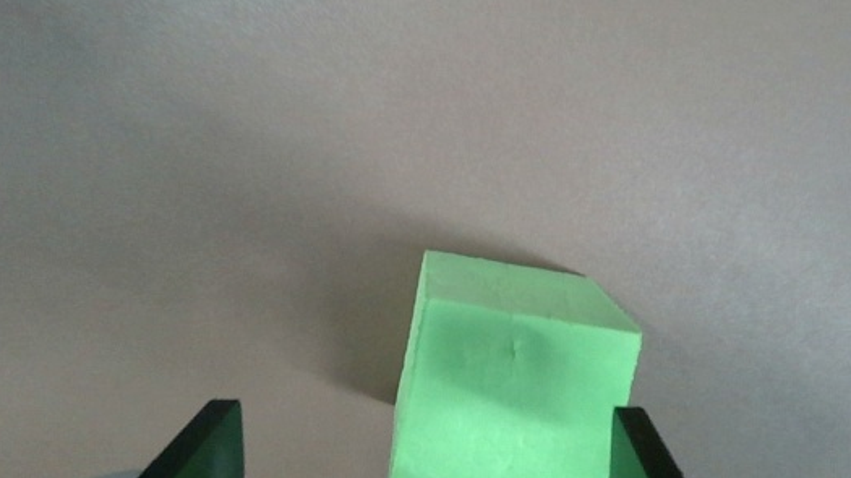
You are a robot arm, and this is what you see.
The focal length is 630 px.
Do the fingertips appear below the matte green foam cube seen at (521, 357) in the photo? yes
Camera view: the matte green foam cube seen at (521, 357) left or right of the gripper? right
